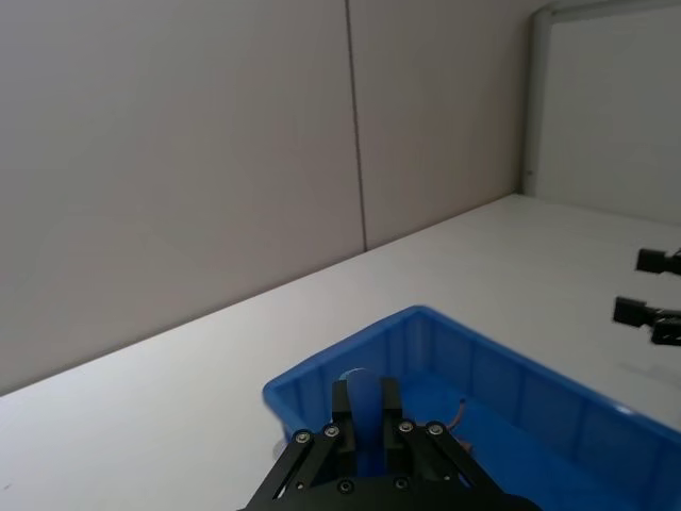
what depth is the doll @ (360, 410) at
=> 6.2 inches.
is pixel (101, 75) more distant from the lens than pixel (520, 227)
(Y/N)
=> N.
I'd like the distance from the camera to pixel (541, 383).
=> 12.2 inches.
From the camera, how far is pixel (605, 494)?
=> 11.2 inches.
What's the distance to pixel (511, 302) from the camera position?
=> 20.6 inches.
